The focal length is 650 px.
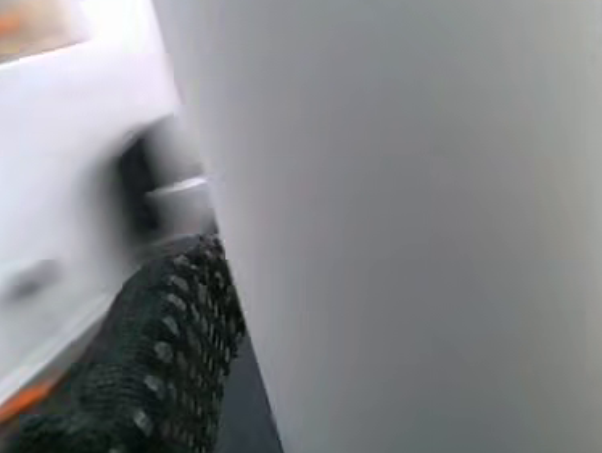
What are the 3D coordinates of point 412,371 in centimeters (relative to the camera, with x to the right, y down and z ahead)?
(0.9, 1.2, 5.3)

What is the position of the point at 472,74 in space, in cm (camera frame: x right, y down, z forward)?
(1.3, -1.1, 4.8)

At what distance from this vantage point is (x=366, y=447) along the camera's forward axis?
2.27 inches

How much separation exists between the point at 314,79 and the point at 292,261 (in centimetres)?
1.6

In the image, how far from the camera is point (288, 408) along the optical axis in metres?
0.060

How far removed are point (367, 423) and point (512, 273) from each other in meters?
0.018

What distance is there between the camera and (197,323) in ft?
0.243

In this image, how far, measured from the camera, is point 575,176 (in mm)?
50

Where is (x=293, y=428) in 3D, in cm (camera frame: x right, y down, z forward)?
(-0.1, 1.9, 6.0)

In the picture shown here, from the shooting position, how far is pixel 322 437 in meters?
0.058

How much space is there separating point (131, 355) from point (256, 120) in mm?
28

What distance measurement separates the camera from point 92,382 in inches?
2.44

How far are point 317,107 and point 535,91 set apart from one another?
0.055 ft

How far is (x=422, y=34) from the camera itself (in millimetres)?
45

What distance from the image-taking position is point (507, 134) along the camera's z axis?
0.049 metres

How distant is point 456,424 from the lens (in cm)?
5.6

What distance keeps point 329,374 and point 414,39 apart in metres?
0.029
